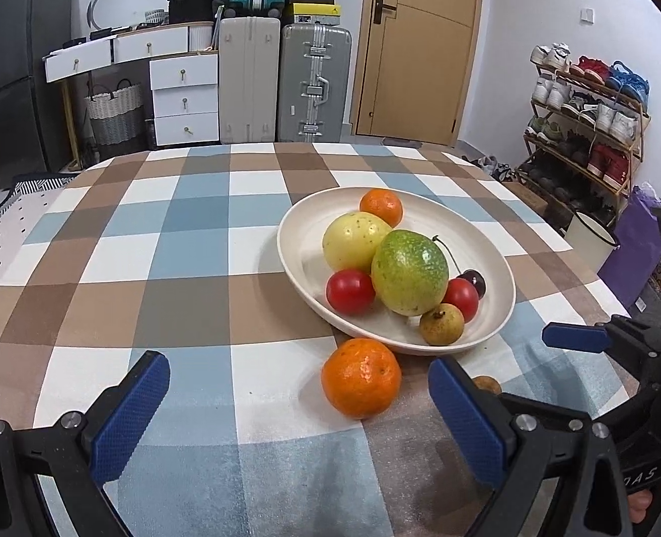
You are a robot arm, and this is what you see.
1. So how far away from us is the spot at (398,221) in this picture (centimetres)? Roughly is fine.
28 centimetres.
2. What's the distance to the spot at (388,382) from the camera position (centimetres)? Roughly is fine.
14 centimetres.
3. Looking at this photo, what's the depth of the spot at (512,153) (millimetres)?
1770 millimetres.
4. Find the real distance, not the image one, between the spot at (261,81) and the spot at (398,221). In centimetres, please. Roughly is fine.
140 centimetres.
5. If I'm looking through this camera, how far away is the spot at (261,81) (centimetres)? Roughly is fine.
130 centimetres.
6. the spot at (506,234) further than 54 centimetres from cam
Nope.
